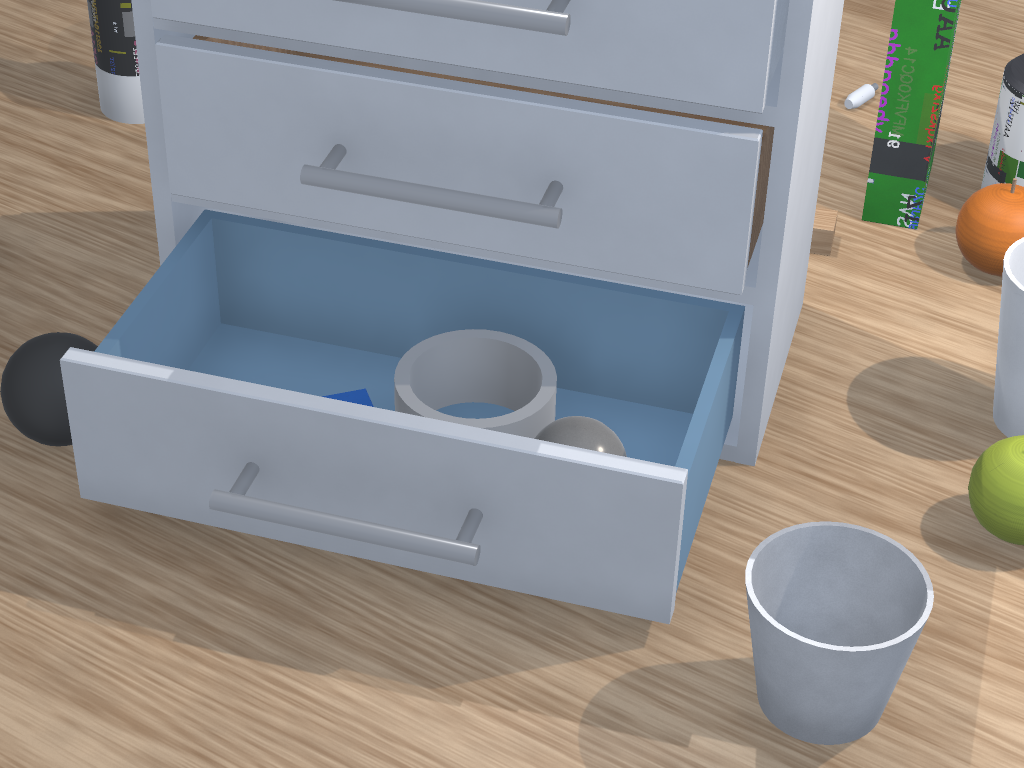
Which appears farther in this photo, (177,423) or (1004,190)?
(1004,190)

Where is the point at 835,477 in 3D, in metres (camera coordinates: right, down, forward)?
(0.190, 0.055, 1.137)

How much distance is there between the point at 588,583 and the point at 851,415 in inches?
9.87

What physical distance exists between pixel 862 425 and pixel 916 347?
93 millimetres

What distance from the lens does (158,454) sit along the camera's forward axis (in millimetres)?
1051

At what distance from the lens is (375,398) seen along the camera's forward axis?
116.4 cm

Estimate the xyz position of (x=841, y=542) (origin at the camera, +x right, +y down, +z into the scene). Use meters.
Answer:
(0.167, 0.081, 0.987)

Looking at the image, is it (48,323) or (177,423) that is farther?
(48,323)

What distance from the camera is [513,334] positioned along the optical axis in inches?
45.71

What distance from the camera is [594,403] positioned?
1.16m

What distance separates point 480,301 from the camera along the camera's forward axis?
115.3cm

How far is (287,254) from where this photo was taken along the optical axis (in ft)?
3.85

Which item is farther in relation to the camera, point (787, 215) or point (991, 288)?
point (991, 288)

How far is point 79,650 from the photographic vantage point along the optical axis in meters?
1.01

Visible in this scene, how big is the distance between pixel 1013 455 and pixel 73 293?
606 millimetres

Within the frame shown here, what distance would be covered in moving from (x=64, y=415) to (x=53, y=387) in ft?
0.06

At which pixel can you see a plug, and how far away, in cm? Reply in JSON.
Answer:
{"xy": [860, 96], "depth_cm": 147.8}

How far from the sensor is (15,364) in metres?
1.11
